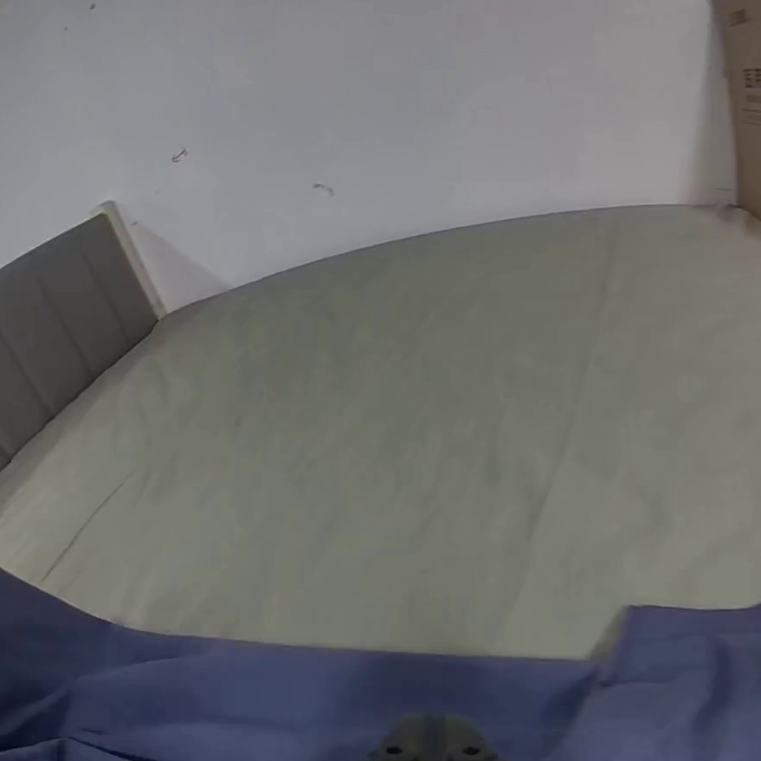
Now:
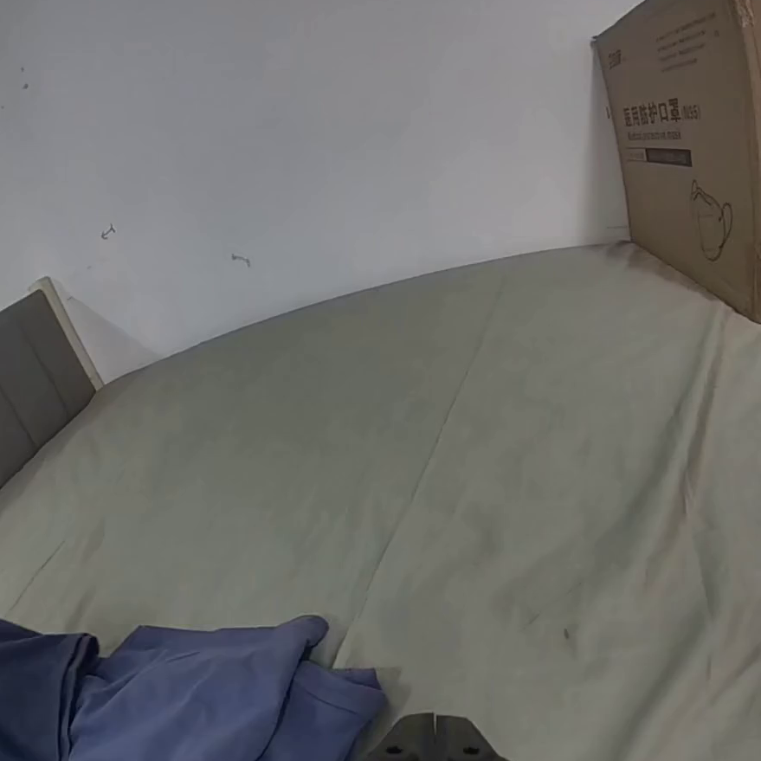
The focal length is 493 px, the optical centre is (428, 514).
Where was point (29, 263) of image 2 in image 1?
[90, 187]
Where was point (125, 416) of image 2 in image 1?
[196, 346]
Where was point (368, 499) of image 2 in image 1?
[508, 453]
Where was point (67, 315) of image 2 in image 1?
[131, 240]
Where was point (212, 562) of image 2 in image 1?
[318, 511]
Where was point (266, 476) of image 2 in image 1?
[375, 416]
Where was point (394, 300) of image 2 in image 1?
[494, 241]
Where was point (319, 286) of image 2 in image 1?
[407, 222]
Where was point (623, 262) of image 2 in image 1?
[738, 227]
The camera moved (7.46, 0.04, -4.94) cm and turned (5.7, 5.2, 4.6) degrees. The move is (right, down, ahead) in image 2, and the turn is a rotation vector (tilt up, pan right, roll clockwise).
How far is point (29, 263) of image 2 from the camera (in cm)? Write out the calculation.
In image 1: (90, 187)
Lens distortion: too large to triangulate
Estimated depth ≈ 100.2 cm
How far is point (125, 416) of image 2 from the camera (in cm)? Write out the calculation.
In image 1: (196, 346)
Lens distortion: too large to triangulate
Estimated depth ≈ 85.3 cm
